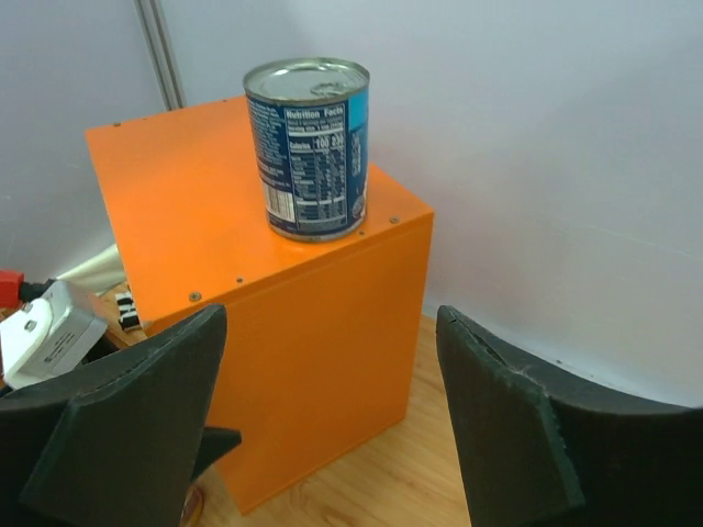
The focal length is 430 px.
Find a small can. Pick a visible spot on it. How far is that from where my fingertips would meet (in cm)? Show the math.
Where the fingertips would meet: pixel (329, 317), depth ≈ 14.9 cm
Small can: pixel (309, 103), depth ≈ 25.8 cm
Forward = object depth - fingertip depth = 25.8 - 14.9 = 10.9 cm
Right of the fingertips ≈ -1.7 cm
Down from the fingertips ≈ -11.4 cm
Straight-line distance = √(forward² + right² + down²) = √(10.9² + (-1.7)² + (-11.4)²) = 15.9 cm
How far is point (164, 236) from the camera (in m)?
0.337
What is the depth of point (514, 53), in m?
0.466
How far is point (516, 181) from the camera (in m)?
0.545
